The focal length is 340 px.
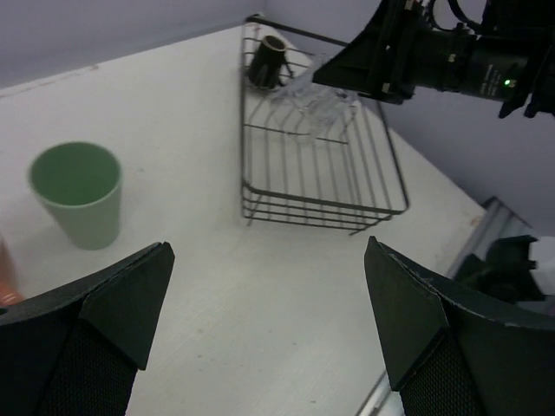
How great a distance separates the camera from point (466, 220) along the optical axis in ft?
2.26

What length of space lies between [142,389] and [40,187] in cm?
24.5

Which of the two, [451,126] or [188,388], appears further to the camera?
[451,126]

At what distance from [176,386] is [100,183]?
258 mm

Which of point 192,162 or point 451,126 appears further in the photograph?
point 451,126

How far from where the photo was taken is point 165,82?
0.63 m

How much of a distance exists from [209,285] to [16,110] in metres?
0.40

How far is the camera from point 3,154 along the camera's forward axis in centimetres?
46.6

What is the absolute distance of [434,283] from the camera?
98 mm

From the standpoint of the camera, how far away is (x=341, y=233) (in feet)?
1.87

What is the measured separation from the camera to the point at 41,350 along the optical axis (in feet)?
0.23

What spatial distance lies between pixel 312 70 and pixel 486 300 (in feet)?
1.35

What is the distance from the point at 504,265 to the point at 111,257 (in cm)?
52.2

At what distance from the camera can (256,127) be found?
63.2cm

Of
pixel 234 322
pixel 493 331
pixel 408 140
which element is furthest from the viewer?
pixel 408 140

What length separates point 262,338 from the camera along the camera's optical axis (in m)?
0.44

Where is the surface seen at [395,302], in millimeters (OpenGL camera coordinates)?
(39, -31, -115)

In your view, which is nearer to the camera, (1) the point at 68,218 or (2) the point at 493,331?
(2) the point at 493,331

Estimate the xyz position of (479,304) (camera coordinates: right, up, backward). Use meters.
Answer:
(0.047, -0.022, -0.080)

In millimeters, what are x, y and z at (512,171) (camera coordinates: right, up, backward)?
(477, 82, -696)

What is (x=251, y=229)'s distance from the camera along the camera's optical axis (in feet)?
1.72

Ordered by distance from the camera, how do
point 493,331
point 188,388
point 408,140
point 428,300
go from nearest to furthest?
1. point 493,331
2. point 428,300
3. point 188,388
4. point 408,140

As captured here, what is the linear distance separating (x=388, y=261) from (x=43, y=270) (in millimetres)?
437
